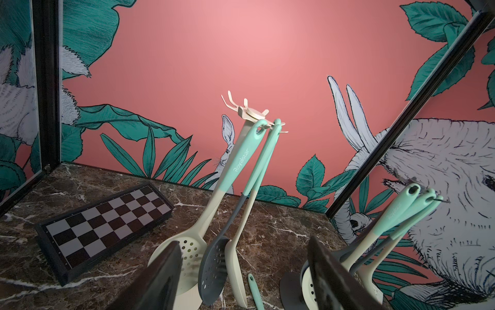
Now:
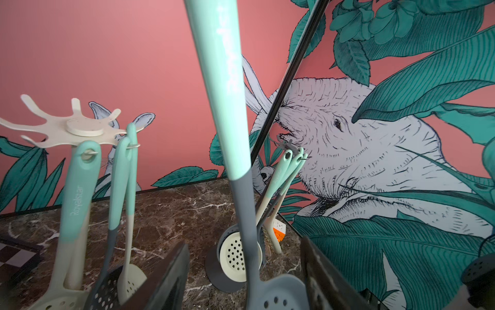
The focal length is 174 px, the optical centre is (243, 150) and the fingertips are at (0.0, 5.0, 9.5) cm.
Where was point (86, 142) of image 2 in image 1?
[261, 120]
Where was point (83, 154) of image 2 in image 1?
[259, 127]
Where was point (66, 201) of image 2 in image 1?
[235, 159]
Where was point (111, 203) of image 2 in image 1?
[252, 174]
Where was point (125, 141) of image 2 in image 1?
[279, 127]
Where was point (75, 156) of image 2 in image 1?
[254, 128]
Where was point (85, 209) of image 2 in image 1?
[241, 169]
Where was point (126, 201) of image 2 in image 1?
[258, 177]
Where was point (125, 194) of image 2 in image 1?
[262, 169]
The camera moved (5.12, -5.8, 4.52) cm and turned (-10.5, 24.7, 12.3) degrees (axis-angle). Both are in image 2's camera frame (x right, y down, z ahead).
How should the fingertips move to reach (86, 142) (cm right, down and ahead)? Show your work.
In image 1: (261, 120)
Lens distortion: small
With the camera's turn undone = (261, 120) rotated by (10.5, -24.7, -12.3) degrees = (171, 88)
Shift in x = 171 − 86 = 85 px
Pixels from centre = 171 − 243 = -72 px
Depth = (focal length × move right − pixels from centre × move ahead) ÷ shift = (174 × 5.12 − (-72) × 4.52) ÷ 85 = (890.88 − (-325.44)) ÷ 85 = 1216.32 ÷ 85 = 14.3 cm
Right of the camera = (x − centre x) × depth ÷ focal length = (86 − 243) × 14.3 ÷ 174 = -12.9 cm
Down from the camera = (y − centre y) × depth ÷ focal length = (142 − 150) × 14.3 ÷ 174 = -0.7 cm
From the fingertips = (right, down, depth) − fingertips = (-12.9, -0.7, 14.3) − (0.0, 5.0, 9.5) = (-12.9, -5.7, 4.8) cm
If I closed now, would that point be between the fingertips? no
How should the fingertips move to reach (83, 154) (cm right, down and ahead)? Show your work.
In image 1: (259, 127)
Lens distortion: small
With the camera's turn undone = (259, 127) rotated by (10.5, -24.7, -12.3) degrees = (171, 96)
Shift in x = 171 − 83 = 88 px
Pixels from centre = 171 − 243 = -72 px
Depth = (focal length × move right − pixels from centre × move ahead) ÷ shift = (174 × 5.12 − (-72) × 4.52) ÷ 88 = (890.88 − (-325.44)) ÷ 88 = 1216.32 ÷ 88 = 13.8 cm
Right of the camera = (x − centre x) × depth ÷ focal length = (83 − 243) × 13.8 ÷ 174 = -12.7 cm
Down from the camera = (y − centre y) × depth ÷ focal length = (154 − 150) × 13.8 ÷ 174 = 0.3 cm
From the fingertips = (right, down, depth) − fingertips = (-12.7, 0.3, 13.8) − (0.0, 5.0, 9.5) = (-12.7, -4.7, 4.3) cm
If I closed now, would that point be between the fingertips? no
